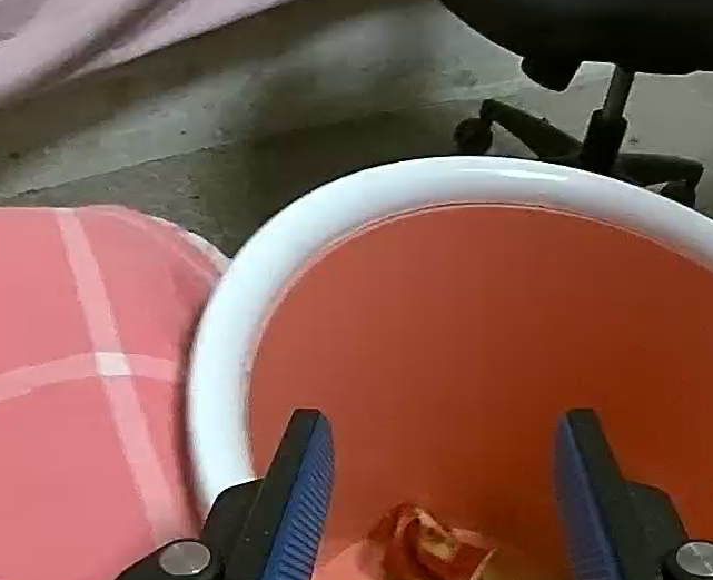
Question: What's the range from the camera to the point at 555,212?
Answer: I'd say 31.9 centimetres.

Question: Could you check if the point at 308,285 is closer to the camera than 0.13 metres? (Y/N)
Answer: N

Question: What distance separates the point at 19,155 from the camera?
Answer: The point at 19,155 sits about 97.3 centimetres away.

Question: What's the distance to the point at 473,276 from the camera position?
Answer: Roughly 32.5 centimetres.

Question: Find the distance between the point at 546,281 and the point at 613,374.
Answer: About 6.6 centimetres, straight-line.

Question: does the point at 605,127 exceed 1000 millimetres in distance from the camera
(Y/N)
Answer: N

